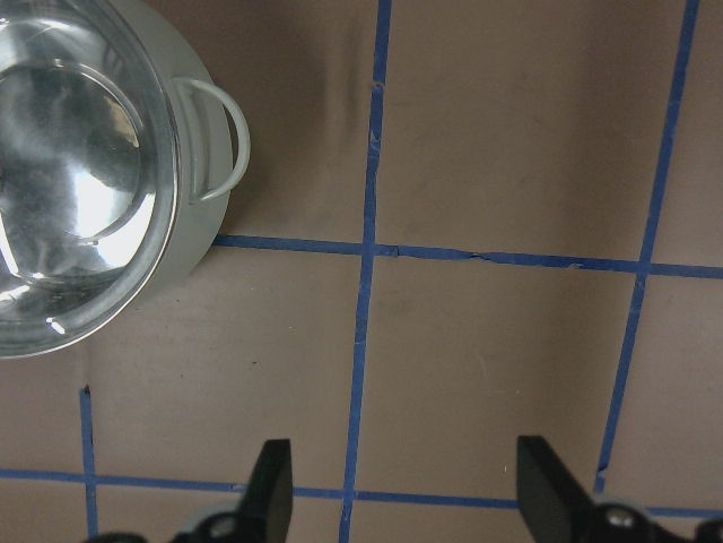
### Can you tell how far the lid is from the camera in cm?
36.3 cm

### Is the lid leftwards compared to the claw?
yes

